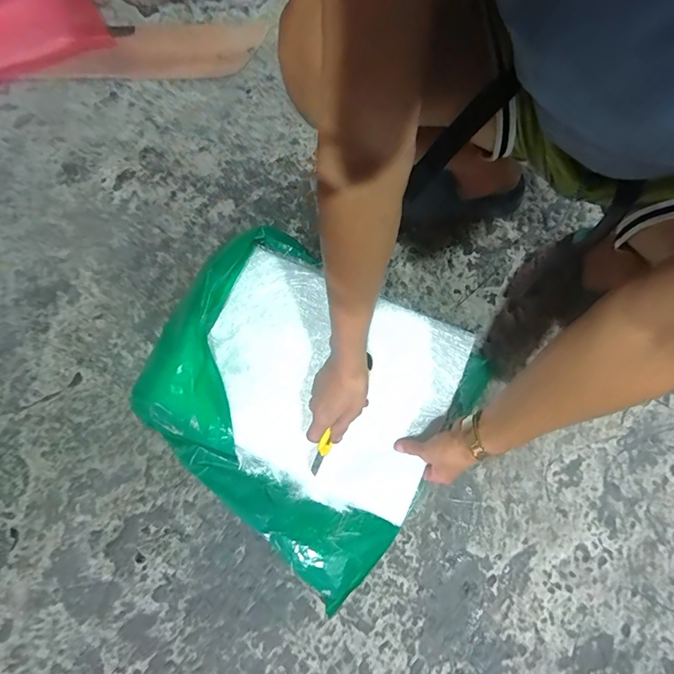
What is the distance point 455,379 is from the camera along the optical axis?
56.8 cm

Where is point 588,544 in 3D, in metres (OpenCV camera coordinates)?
(0.328, 0.271, 0.537)

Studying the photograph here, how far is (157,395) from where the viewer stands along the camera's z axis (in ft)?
1.78

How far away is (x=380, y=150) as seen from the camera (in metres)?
0.30

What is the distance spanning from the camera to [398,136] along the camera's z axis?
294 mm

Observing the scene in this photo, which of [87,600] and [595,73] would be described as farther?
[87,600]

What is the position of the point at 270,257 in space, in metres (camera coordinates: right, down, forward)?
(-0.100, -0.119, 0.616)

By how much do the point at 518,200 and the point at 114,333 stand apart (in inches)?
26.63

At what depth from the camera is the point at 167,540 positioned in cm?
55.3

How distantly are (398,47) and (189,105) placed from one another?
25.27 inches

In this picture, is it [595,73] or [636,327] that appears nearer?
[595,73]

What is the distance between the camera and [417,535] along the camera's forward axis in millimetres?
547

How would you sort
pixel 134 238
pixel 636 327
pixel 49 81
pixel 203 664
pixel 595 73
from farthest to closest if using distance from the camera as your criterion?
1. pixel 49 81
2. pixel 134 238
3. pixel 203 664
4. pixel 636 327
5. pixel 595 73

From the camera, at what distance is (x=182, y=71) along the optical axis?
77.5 centimetres

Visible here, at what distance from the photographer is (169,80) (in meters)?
0.77

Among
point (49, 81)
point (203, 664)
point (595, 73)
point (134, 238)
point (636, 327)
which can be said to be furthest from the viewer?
point (49, 81)

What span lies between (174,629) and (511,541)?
0.45 m

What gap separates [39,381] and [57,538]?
0.22 metres

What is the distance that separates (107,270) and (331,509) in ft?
1.66

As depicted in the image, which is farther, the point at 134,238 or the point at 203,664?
the point at 134,238

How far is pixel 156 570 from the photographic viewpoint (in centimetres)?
54.5

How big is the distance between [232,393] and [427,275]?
1.139ft

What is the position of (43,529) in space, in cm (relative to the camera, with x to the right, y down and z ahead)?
(-39.9, 26.2, 55.9)
